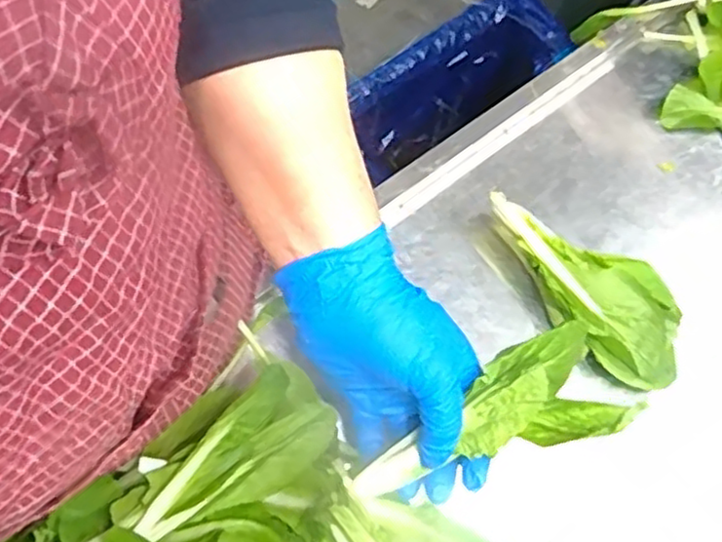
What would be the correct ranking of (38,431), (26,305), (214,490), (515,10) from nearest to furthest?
1. (26,305)
2. (38,431)
3. (214,490)
4. (515,10)

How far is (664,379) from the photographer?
1.667ft

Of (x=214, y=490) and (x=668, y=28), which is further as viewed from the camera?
(x=668, y=28)

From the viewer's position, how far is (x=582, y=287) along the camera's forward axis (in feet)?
1.69

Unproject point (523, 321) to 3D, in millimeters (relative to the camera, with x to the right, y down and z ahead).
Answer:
(138, 42, 581)

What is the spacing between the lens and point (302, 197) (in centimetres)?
35.3

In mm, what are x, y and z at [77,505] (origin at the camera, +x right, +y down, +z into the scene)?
(-166, 138, 420)

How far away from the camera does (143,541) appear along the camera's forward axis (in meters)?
0.41

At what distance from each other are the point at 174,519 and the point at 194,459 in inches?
1.42

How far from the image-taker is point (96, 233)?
0.24 meters

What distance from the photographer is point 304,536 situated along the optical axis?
46.4 centimetres

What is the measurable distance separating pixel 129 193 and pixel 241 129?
114mm

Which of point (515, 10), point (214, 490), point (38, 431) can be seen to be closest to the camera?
point (38, 431)

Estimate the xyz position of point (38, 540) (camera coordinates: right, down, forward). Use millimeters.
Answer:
(-188, 158, 421)

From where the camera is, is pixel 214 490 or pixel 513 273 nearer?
pixel 214 490

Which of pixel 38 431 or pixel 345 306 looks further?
pixel 345 306

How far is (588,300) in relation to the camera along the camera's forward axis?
513mm

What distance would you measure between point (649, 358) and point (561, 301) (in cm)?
7.6

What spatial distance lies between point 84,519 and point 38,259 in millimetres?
260

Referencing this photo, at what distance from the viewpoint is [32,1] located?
18.6 cm

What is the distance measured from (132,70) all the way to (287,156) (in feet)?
0.43

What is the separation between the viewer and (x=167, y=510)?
43.3 cm

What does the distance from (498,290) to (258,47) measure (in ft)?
1.07
